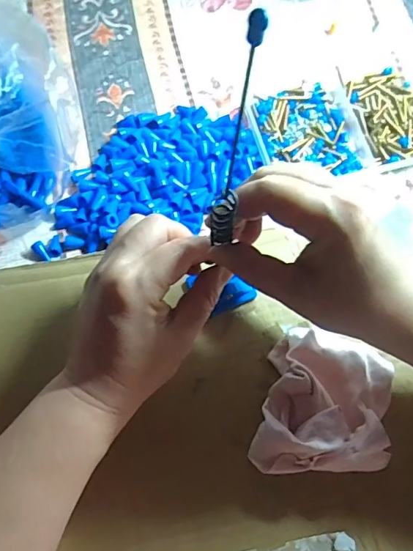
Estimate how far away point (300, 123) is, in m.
0.35
